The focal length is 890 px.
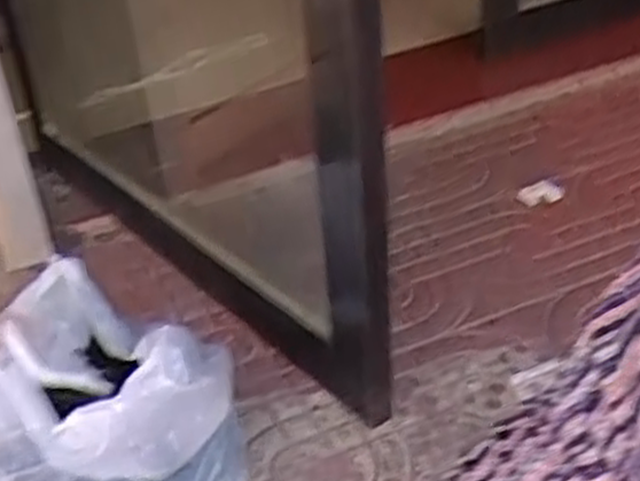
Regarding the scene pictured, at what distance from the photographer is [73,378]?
0.993m

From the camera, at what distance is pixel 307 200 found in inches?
62.64

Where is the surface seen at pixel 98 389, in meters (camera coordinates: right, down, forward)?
(-0.254, 0.170, 1.002)

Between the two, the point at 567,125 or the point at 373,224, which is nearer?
the point at 373,224

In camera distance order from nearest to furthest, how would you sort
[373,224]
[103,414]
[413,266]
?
[103,414]
[373,224]
[413,266]

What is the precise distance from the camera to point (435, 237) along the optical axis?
1544mm

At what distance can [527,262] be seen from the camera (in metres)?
1.467

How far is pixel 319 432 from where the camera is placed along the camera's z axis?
113.6 cm

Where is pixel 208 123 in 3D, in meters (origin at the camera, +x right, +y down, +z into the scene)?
(-0.230, -0.240, 1.841)

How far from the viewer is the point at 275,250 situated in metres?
1.488

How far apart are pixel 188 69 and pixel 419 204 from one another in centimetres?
92.3

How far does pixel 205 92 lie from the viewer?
7.990ft

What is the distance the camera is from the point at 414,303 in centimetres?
137.8

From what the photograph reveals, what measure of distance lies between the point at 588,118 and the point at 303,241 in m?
0.781

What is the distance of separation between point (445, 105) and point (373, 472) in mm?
1028

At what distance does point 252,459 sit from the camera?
3.584ft

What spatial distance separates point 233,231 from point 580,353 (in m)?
1.164

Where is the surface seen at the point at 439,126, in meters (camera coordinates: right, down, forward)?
(0.245, -0.232, 1.866)

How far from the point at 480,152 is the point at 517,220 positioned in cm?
28.1

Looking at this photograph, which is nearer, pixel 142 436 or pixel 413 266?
pixel 142 436

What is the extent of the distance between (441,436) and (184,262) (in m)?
0.407

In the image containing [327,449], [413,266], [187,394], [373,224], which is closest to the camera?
[187,394]

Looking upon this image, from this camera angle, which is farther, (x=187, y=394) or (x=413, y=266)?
(x=413, y=266)
